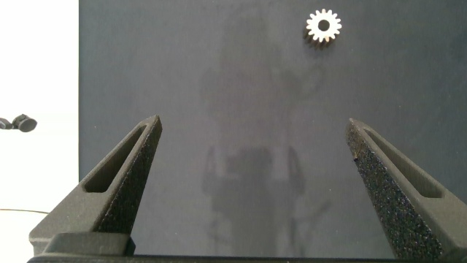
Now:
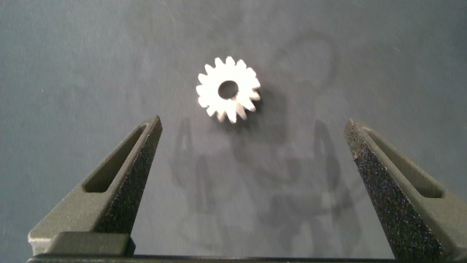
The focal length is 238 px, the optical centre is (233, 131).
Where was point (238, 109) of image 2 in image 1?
[325, 38]
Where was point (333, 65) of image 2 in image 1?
[381, 38]
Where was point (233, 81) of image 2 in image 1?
[327, 20]
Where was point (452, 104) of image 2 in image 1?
[446, 81]
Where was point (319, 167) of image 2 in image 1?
[357, 94]
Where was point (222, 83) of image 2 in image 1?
[320, 21]
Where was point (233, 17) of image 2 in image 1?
out of view
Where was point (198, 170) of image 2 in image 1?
[284, 73]
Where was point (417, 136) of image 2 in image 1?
[420, 94]
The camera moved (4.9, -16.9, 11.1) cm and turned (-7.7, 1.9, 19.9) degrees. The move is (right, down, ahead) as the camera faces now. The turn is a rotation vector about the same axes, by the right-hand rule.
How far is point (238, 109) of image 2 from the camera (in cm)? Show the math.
Match in image 1: (325, 38)
Lens distortion: small
With the camera's turn undone = (325, 38) rotated by (7.7, -1.9, -19.9) degrees = (278, -26)
Shift in y = -26 − 109 = -135 px
Pixels from centre = -26 − 131 = -157 px
Depth = (focal length × move down − pixels from centre × move ahead) ÷ shift = (238 × (-16.9) − (-157) × 11.1) ÷ (-135) = (-4022.2 − (-1742.7)) ÷ (-135) = -2279.5 ÷ (-135) = 16.9 cm
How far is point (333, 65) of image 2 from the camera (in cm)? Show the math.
Match in image 1: (381, 38)
Lens distortion: small
With the camera's turn undone = (381, 38) rotated by (7.7, -1.9, -19.9) degrees = (333, -46)
Shift in y = -46 − 65 = -111 px
Pixels from centre = -46 − 131 = -177 px
Depth = (focal length × move down − pixels from centre × move ahead) ÷ shift = (238 × (-16.9) − (-177) × 11.1) ÷ (-111) = (-4022.2 − (-1964.7)) ÷ (-111) = -2057.5 ÷ (-111) = 18.5 cm
